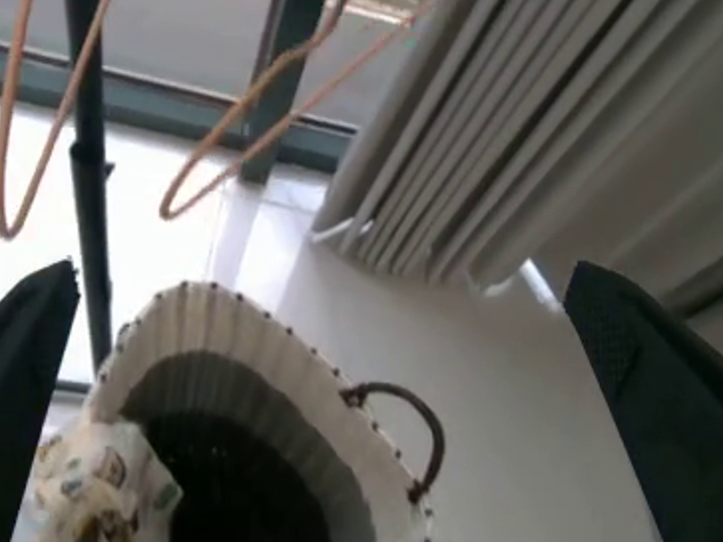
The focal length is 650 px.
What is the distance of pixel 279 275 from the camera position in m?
1.276

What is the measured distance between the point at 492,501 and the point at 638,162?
666 millimetres

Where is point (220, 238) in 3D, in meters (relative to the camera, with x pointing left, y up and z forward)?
(0.282, 0.065, 1.261)

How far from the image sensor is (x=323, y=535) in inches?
37.20

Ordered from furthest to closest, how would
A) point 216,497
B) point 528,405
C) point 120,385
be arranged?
1. point 528,405
2. point 216,497
3. point 120,385

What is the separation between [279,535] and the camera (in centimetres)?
99.1

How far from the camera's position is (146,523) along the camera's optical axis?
27.22 inches

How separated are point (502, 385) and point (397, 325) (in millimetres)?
248

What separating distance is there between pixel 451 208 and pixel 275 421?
529 mm

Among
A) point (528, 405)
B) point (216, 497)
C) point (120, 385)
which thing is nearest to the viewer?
point (120, 385)

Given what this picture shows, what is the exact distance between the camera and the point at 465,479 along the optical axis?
1241 millimetres

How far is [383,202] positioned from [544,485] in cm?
63.4

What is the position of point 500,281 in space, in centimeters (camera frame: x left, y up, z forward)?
(-28.6, -2.5, 140.7)

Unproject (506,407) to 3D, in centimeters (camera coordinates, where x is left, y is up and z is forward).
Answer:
(-28.7, -27.6, 133.8)

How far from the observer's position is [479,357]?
4.462ft

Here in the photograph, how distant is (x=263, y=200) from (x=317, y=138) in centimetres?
16.9

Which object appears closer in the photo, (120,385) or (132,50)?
(120,385)

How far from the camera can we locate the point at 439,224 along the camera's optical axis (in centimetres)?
124.9

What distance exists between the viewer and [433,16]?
94.1 centimetres

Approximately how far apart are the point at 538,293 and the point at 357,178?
527 millimetres

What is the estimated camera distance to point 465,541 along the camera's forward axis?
1192mm

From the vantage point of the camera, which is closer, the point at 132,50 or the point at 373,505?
the point at 373,505

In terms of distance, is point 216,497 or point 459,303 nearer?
point 216,497
